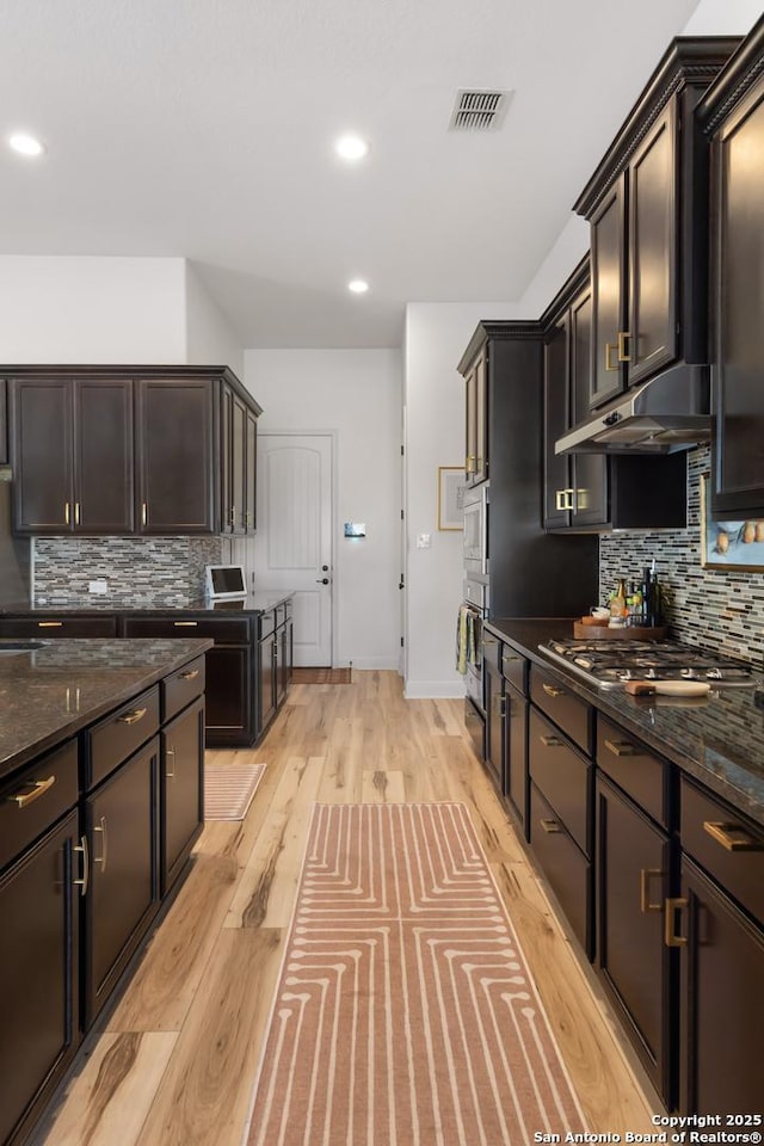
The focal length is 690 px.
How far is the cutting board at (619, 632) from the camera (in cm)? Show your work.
Edges: (572, 630), (665, 634)
True span ≈ 38.4 cm
Span in the image = √((665 - 572)² + (634 - 630)²) = 93 px
Depth = focal length · true span / span in the image = 690 · 38.4 / 93 = 284.9 cm
